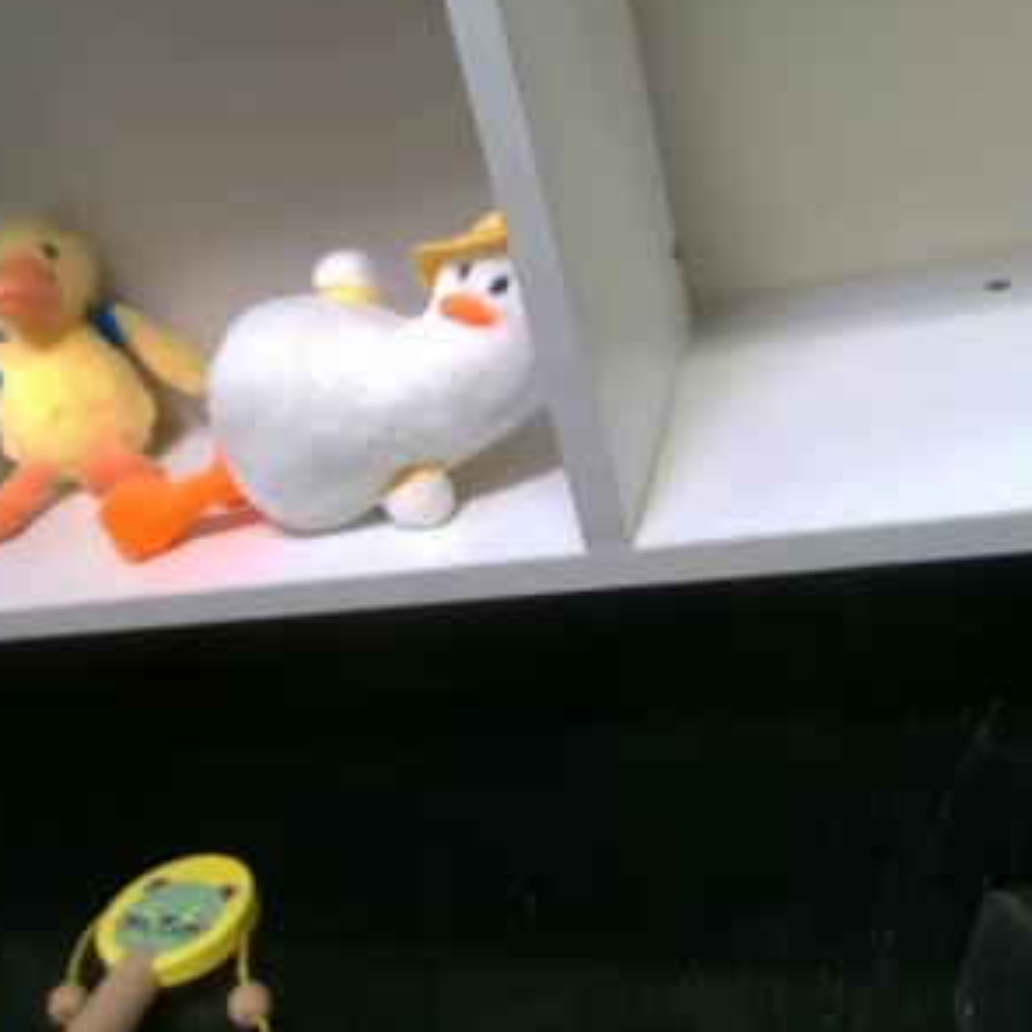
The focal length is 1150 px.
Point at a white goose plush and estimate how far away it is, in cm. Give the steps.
Position in the image: (362, 397)
Opposite edges: (284, 299), (341, 526)
Apparent size = √((341 - 284)² + (526 - 299)²) = 234 px
Physical size ≈ 7.6 cm
Distance = focal length × physical size / apparent size = 1150 × 7.6 / 234 = 37.4 cm
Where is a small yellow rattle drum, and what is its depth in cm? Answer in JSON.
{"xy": [176, 925], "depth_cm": 34.1}
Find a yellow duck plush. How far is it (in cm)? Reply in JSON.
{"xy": [57, 372], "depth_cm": 46.9}
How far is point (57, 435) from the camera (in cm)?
46.8
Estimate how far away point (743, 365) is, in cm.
41.4
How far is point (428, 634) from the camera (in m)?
0.480
